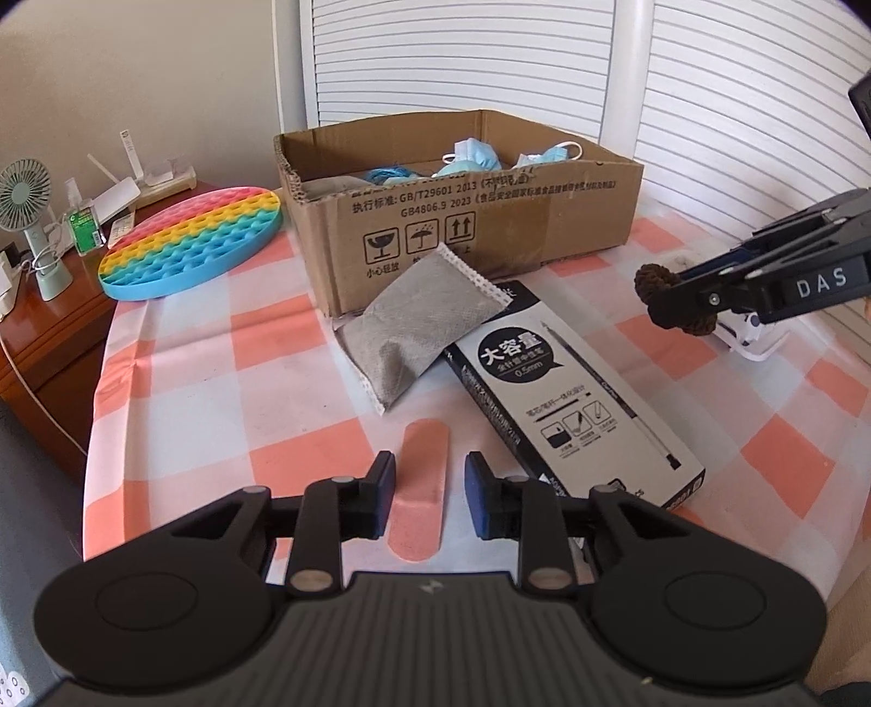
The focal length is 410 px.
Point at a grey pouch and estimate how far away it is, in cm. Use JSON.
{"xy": [440, 298], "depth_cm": 19.7}
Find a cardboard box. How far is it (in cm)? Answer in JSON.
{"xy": [572, 423], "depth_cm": 16.2}
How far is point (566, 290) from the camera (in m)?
0.268
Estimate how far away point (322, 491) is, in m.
0.093
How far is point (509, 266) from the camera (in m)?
0.268
